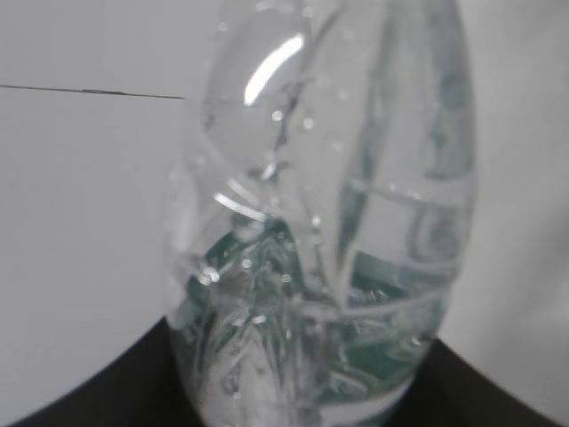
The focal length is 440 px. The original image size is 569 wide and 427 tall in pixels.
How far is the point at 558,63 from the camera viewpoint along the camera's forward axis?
0.208 metres

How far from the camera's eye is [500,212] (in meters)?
0.241

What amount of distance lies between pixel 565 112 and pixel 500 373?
137 mm

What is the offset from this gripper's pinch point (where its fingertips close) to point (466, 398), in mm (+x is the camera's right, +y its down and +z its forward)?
(28, 2, -47)

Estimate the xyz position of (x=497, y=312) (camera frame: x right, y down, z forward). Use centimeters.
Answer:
(11.6, 6.2, 24.0)

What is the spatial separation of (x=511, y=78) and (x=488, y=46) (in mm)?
32

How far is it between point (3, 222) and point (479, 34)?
0.369 m

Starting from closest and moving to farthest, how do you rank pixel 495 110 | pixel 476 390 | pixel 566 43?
pixel 476 390 < pixel 566 43 < pixel 495 110

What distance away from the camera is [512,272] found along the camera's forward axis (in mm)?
231

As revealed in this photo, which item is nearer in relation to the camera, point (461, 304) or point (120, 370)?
point (120, 370)

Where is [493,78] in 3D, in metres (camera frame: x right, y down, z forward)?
(0.120, -0.069, 0.252)

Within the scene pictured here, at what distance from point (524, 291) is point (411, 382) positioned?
0.537 ft

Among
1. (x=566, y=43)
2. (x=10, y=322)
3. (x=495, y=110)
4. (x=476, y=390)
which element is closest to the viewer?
(x=476, y=390)

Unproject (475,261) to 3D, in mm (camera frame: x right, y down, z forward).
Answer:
(113, 37, 260)

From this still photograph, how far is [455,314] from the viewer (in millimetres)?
276

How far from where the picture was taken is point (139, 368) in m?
0.081

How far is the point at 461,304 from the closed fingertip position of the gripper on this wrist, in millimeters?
187

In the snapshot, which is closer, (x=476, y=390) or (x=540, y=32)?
(x=476, y=390)

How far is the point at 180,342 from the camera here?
0.092m

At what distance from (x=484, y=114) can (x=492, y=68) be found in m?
0.026

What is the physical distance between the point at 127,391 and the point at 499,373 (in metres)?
0.225

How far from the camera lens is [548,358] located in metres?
0.205

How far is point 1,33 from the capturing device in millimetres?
364

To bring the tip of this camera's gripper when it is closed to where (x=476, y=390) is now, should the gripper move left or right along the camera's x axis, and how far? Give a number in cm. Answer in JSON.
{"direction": "right", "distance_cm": 3.1}

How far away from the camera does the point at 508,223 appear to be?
23.5cm

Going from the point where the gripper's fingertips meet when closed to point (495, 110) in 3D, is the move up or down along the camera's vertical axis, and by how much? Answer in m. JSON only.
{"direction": "up", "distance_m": 0.081}

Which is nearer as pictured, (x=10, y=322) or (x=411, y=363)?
(x=411, y=363)
